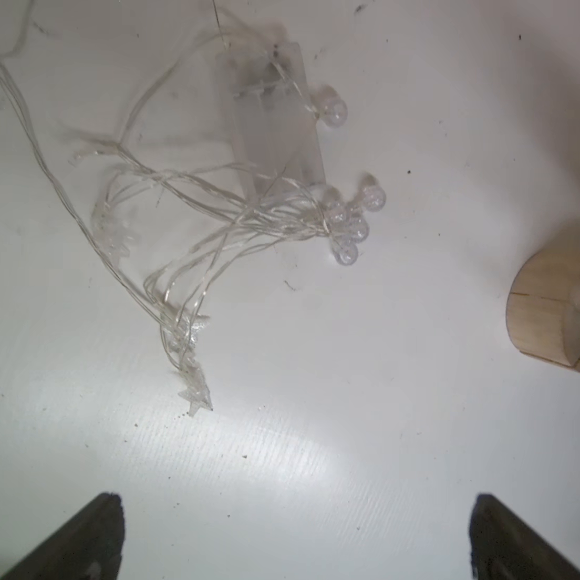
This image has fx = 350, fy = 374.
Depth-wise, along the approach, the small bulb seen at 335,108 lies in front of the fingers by twenty centimetres.
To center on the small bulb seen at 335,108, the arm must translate right.
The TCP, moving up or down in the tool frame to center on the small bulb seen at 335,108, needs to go ten centimetres up.
